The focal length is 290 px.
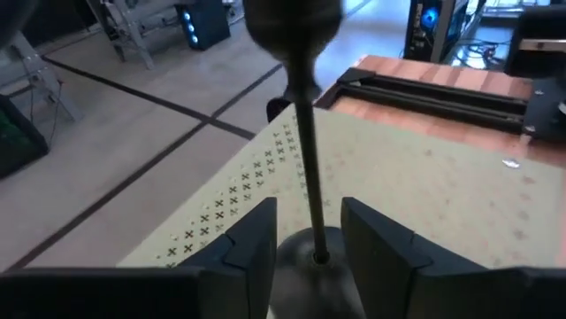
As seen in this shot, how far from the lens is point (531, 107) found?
43.4 cm

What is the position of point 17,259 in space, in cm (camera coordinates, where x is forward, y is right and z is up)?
(160.7, -151.6, -54.8)

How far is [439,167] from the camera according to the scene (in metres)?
0.421

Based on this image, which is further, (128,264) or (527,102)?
(527,102)

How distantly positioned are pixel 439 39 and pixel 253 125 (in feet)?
4.411

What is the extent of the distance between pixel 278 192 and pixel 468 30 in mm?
2576

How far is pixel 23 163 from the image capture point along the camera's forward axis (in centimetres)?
227.1

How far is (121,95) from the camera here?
9.727 ft

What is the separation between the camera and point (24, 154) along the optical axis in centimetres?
226.0

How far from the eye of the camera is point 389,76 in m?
0.588

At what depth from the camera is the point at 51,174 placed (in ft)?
7.068

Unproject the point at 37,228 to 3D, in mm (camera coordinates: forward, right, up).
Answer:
(1761, -1538, -409)

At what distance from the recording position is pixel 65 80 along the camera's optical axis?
3496 millimetres

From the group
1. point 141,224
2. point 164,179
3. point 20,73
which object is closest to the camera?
point 141,224

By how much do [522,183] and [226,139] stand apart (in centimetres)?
191.8

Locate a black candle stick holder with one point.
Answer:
(304, 133)

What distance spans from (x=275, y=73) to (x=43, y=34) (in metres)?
3.407

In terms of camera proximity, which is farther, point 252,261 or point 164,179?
point 164,179
